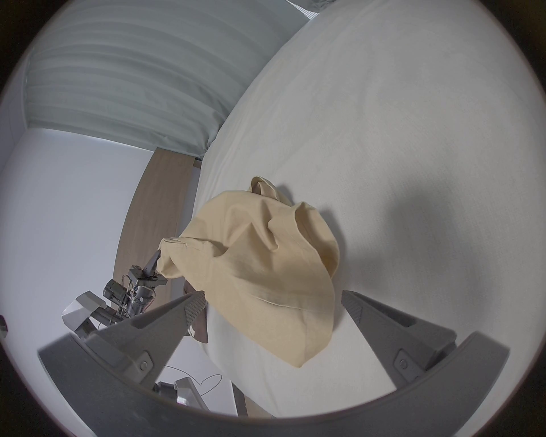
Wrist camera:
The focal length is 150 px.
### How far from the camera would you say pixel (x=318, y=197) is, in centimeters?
19.2

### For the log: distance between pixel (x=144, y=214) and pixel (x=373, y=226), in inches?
48.9

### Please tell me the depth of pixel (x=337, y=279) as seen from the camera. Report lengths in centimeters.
14.8

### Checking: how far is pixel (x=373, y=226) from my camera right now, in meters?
0.130

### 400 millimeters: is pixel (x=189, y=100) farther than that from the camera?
Yes

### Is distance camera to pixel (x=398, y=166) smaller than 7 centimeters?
No

